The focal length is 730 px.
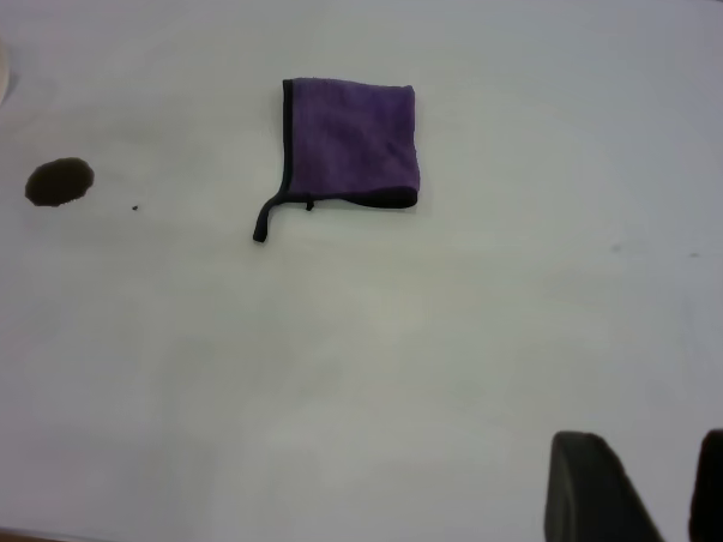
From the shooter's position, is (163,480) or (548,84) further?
(548,84)

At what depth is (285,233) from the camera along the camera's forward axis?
0.558m

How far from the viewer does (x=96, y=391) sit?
0.490m

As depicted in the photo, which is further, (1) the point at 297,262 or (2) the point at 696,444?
(1) the point at 297,262

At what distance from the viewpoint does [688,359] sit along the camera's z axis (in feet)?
1.696

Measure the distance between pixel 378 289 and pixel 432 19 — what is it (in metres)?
0.292

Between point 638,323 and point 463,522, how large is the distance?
196 millimetres

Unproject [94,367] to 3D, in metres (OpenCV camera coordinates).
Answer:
(-0.182, 0.066, 0.498)

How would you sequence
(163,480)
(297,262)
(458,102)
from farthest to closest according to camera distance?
(458,102) > (297,262) > (163,480)

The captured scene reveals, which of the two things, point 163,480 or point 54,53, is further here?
point 54,53

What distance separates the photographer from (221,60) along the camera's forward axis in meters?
0.647

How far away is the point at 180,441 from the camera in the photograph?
0.474 m

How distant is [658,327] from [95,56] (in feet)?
1.684

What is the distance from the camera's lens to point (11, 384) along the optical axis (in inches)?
19.32

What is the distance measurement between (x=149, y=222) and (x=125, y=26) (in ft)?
0.709

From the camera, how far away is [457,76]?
2.127 feet

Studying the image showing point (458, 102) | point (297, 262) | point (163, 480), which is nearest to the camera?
point (163, 480)

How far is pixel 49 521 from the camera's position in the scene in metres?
0.448

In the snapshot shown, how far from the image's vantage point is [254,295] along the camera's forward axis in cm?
53.0

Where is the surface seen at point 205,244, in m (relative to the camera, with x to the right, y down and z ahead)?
(-0.117, -0.020, 0.551)

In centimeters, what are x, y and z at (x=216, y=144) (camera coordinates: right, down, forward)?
(-11.9, -10.4, 60.0)

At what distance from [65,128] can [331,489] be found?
1.202 feet

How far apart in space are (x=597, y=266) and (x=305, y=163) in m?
0.240
